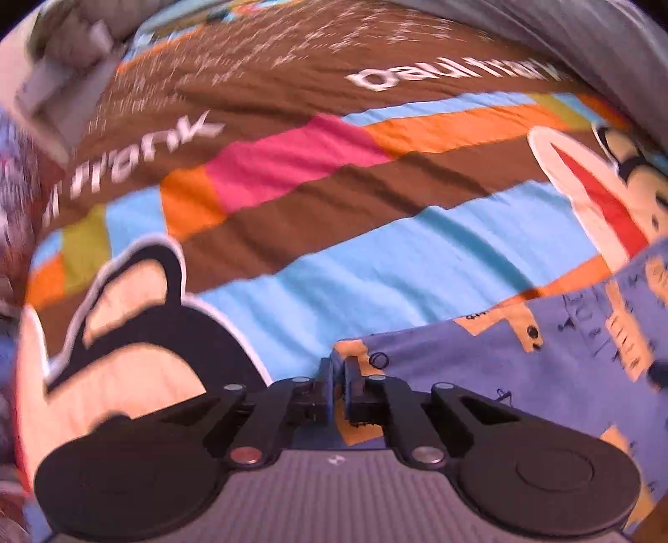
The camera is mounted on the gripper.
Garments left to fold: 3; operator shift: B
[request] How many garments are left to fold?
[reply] There are 3 garments left to fold.
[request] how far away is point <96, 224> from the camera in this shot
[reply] Around 23.7 cm
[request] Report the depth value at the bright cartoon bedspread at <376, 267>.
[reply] Around 19.4 cm
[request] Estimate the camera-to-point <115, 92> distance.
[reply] Around 44.3 cm
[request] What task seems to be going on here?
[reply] Handling a piece of printed cloth
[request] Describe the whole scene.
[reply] A dark gripper reaches over a brown bedspread with colorful stripes, white lettering and cartoon faces. A purple-blue printed cloth lies on it to the right, and gray fabric is bunched along the top edge.
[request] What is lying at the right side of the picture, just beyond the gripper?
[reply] It is a purple-blue piece of fabric printed with tan dog-like animals.
